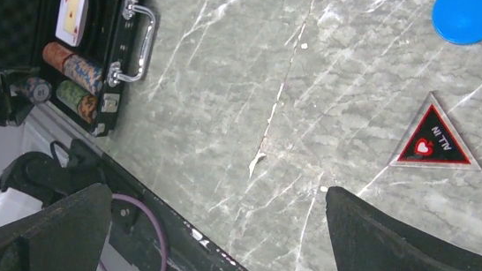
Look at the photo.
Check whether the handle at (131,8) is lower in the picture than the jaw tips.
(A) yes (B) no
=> (B)
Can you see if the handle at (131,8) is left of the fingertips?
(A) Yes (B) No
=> (A)
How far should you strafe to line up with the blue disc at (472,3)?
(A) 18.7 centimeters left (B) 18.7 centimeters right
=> (B)
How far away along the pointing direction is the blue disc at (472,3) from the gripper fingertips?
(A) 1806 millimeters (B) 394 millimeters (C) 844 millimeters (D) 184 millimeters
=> (D)
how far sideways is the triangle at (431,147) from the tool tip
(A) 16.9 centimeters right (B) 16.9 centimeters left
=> (A)
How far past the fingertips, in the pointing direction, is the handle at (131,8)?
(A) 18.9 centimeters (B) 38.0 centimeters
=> (B)
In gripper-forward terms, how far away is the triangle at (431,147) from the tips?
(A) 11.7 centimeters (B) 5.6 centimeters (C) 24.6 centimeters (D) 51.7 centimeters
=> (A)
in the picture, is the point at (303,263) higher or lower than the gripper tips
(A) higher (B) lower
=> (B)
